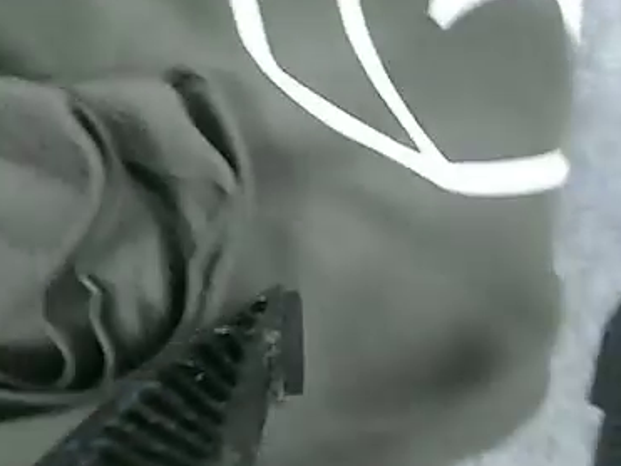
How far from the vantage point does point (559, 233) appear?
0.618ft

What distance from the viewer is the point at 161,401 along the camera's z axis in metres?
0.102

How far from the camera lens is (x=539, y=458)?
0.225 metres

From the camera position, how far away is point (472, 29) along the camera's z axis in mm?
162

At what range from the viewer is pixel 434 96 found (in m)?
0.167

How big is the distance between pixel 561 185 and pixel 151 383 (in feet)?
0.383

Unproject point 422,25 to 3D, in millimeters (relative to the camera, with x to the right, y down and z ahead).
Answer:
(24, -44, 160)

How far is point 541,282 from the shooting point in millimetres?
187

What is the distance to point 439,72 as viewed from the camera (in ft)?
0.541

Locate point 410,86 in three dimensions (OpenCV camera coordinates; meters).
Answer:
(0.022, -0.032, 0.165)

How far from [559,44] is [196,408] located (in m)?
0.115

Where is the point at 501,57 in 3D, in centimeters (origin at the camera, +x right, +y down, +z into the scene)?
(4.2, -3.9, 16.5)

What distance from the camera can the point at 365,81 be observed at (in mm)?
158

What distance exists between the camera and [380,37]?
160 millimetres
